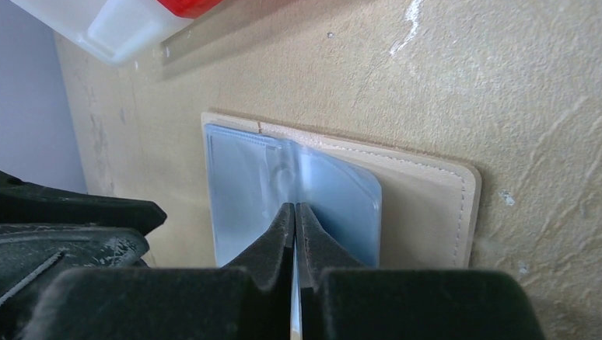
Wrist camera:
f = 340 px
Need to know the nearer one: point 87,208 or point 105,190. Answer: Of point 87,208 and point 105,190, the one in front from the camera's view is point 87,208.
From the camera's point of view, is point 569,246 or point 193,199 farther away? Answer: Of the pair point 193,199 and point 569,246, the one farther out is point 193,199.
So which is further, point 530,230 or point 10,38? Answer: Of point 530,230 and point 10,38, the more remote from the camera is point 10,38.
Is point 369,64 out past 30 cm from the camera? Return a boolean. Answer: False
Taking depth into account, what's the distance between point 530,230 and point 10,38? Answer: From point 530,230 to point 10,38 it is 75.8 cm.
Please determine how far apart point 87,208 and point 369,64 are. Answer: The direct distance between point 87,208 and point 369,64 works out to 15.7 cm.
